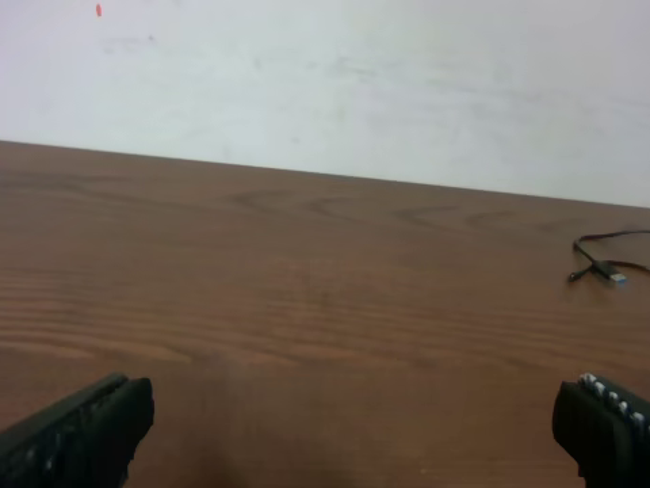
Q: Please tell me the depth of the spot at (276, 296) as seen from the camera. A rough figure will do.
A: I'd say 37 cm.
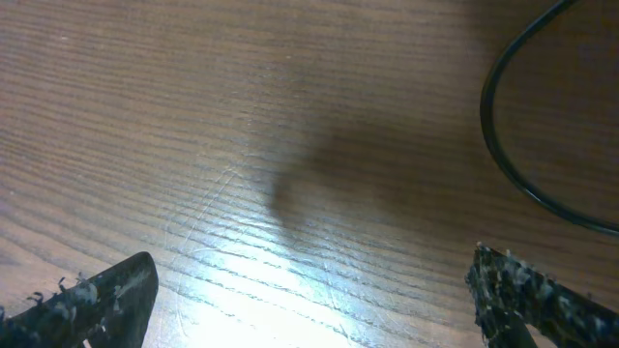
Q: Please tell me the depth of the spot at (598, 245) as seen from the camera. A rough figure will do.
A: I'd say 13 cm.
